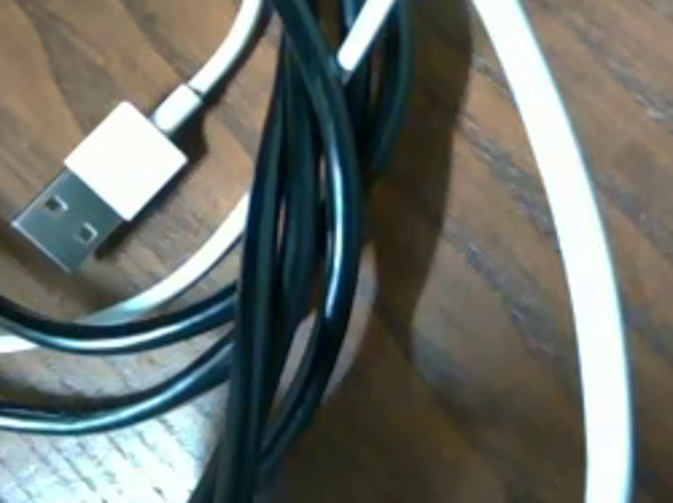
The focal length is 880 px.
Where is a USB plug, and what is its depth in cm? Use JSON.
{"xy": [127, 160], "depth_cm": 14.0}
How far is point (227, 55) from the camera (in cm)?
14.1
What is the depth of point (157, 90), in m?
0.144
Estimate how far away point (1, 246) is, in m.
0.147
